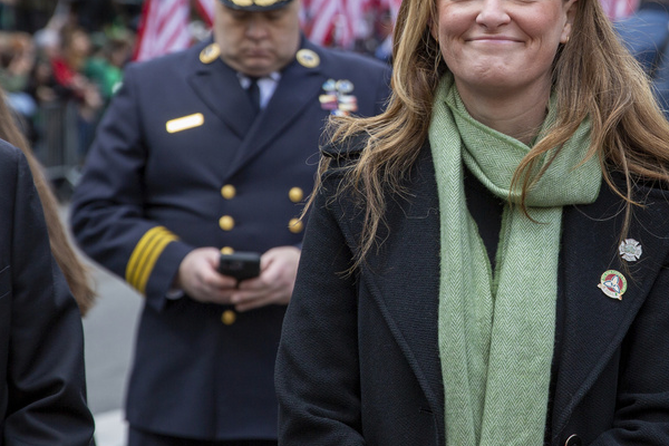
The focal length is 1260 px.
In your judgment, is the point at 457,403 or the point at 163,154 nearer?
the point at 457,403

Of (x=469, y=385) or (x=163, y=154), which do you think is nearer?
(x=469, y=385)

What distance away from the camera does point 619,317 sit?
7.74 feet

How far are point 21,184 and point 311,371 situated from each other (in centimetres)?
77

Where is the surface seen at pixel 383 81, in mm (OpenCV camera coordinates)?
(170, -493, 4394)

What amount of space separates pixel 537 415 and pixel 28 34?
19.0m

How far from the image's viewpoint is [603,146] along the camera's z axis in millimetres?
2491

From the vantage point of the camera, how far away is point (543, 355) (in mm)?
2329

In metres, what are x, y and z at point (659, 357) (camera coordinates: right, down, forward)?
(0.61, 0.25, 2.37)

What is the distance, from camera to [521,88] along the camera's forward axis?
2515mm

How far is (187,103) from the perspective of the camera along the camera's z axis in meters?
4.27

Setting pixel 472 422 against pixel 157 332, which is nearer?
pixel 472 422

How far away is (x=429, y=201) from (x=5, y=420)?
99 centimetres

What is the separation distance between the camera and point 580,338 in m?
2.35

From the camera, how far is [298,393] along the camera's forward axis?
2430 mm

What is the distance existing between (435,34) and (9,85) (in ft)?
43.6

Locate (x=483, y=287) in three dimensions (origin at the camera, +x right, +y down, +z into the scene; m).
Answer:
(0.28, 0.12, 2.40)

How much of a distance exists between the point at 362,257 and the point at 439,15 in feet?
1.68

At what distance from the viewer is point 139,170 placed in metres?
4.31

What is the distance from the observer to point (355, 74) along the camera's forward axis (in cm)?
438

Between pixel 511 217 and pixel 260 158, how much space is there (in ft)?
6.01
